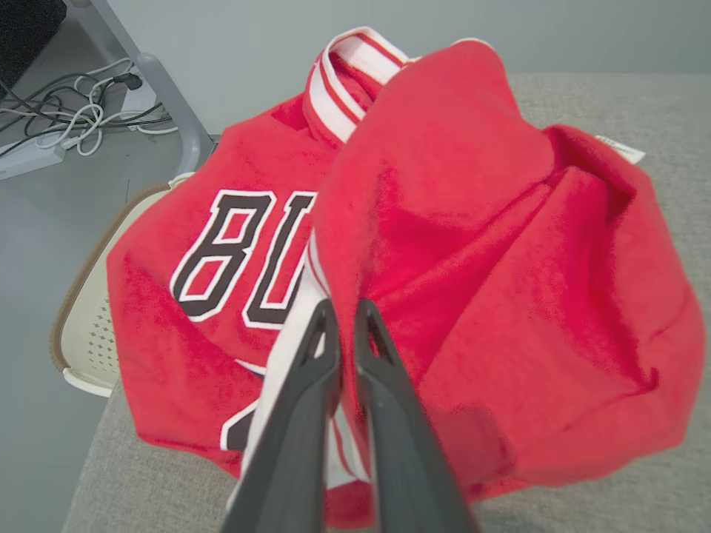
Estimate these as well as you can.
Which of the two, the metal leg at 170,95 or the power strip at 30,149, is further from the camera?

The power strip, it's more distant.

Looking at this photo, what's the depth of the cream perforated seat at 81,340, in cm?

46.4 cm or so.

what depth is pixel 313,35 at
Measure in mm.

Close to 500 mm.

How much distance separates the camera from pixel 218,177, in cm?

Somewhere near 15.8 cm.

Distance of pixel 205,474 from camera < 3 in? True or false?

False.

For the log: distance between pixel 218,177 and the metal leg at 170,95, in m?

0.593 m or so.

